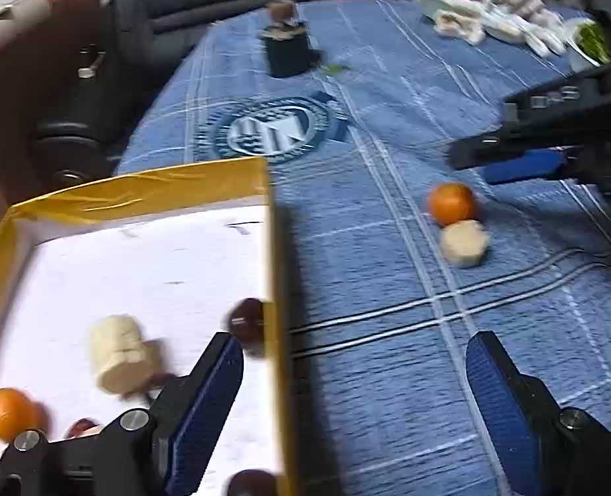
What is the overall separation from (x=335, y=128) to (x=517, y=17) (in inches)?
14.41

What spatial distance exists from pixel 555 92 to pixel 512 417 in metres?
0.135

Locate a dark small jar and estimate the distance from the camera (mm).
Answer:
(289, 46), 440 mm

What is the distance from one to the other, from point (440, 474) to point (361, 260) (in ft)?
0.469

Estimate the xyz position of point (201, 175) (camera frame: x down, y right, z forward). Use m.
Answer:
(-0.051, -0.076, 0.282)

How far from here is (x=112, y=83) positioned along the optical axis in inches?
48.82

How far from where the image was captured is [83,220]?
29.5cm

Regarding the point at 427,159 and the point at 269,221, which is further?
the point at 427,159

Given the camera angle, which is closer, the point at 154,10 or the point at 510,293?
the point at 510,293

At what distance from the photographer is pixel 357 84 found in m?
0.414

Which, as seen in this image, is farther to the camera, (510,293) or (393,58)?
(393,58)

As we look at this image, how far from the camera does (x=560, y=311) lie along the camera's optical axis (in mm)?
209

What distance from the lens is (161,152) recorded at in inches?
14.80

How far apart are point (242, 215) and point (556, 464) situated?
26.1cm

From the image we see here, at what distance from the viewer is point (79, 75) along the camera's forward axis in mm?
1284

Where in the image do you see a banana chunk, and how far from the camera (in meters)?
(464,244), 0.238 meters

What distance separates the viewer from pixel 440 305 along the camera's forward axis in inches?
9.02

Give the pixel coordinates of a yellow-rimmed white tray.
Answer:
[272, 262]

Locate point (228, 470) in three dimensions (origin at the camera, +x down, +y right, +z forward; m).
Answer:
(0.107, -0.039, 0.173)

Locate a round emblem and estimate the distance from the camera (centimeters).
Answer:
(276,128), 38.5 centimeters

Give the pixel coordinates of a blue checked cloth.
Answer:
(407,328)

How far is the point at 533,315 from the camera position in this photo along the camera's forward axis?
0.212 meters
